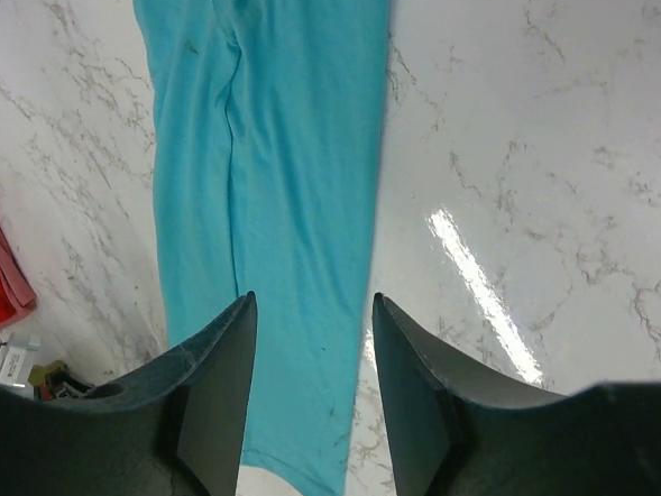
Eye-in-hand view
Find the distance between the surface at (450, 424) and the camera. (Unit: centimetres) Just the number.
6.4
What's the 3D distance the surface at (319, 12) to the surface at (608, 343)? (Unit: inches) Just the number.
9.5
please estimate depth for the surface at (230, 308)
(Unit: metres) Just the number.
0.132
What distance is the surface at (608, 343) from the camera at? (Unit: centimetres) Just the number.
23.2
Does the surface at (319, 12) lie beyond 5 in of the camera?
Yep.
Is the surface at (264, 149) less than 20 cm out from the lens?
Nope.
